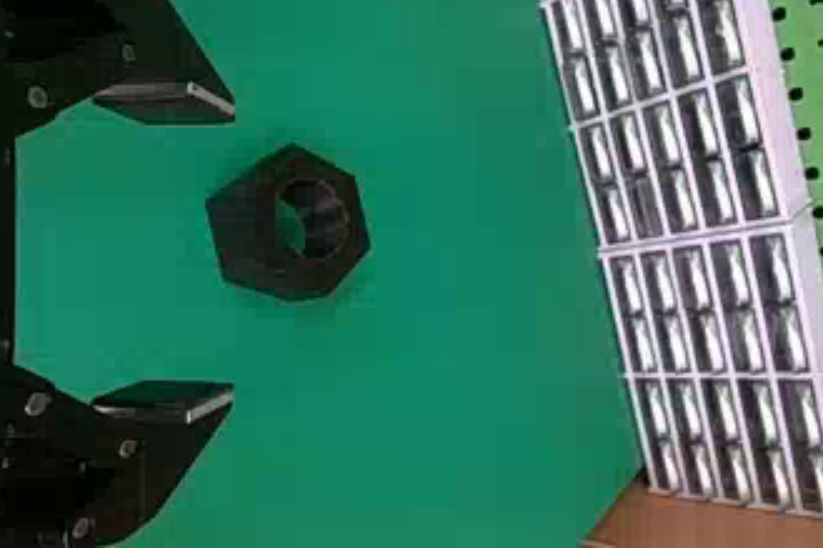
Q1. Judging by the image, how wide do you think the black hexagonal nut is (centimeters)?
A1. 9.3 centimeters

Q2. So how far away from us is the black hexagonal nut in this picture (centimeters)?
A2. 35.9 centimeters

